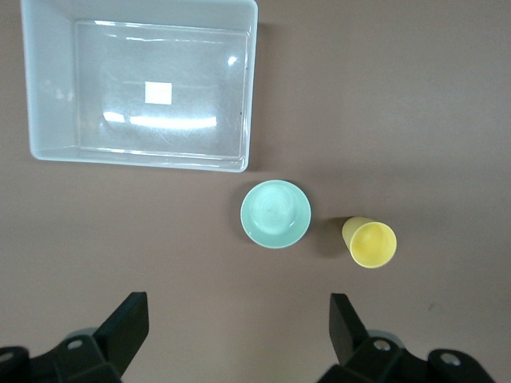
Hit the cup sideways toward the nearest side edge of the frame. Which way is that, right or left? Return JSON.
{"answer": "right"}
Seen through the front of a slide of this image, which side holds the cup, left or right? Return JSON.
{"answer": "right"}
